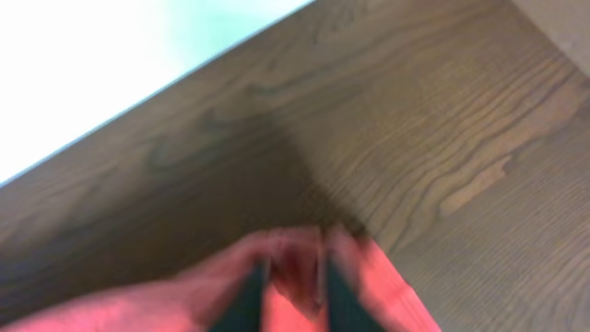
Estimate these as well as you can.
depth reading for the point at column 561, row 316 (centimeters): 33.6
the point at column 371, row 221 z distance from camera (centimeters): 36.9
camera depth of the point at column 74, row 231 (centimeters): 38.2
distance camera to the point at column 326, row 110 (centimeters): 40.2
